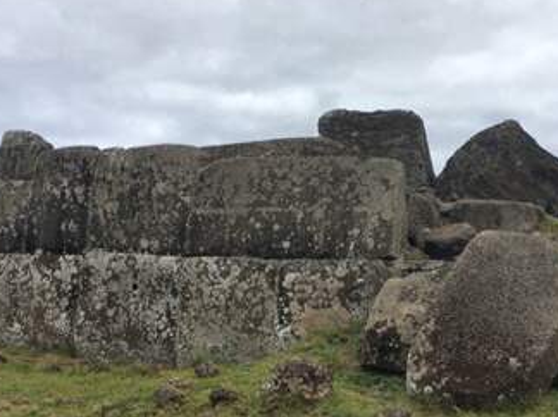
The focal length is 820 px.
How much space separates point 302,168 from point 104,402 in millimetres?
4015

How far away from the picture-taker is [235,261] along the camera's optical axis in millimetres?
10821

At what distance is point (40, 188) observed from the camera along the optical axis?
12.8 m

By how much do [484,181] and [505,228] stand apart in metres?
2.62

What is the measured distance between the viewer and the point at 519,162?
14.0m

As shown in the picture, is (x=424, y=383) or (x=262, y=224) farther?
(x=262, y=224)

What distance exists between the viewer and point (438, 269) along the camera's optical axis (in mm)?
9498

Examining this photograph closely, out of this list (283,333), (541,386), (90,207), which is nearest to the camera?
(541,386)

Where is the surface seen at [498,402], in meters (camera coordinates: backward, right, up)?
(-6.58, 1.81, -1.59)

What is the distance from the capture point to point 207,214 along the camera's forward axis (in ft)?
36.9

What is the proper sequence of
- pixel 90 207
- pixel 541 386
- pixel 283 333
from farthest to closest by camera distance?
pixel 90 207 → pixel 283 333 → pixel 541 386

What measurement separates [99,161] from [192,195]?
1676 mm

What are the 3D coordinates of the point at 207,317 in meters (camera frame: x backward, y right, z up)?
(-10.83, -0.93, -1.44)

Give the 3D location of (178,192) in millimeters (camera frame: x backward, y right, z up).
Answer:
(-11513, -1377, 216)

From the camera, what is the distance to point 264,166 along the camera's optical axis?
11012mm

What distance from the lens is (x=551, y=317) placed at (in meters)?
6.76

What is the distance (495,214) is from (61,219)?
20.9 ft

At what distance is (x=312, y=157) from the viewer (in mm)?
10758

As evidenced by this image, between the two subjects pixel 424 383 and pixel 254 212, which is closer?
pixel 424 383

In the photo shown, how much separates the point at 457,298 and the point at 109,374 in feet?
16.9

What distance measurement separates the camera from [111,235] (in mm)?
11918

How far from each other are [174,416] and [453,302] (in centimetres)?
266
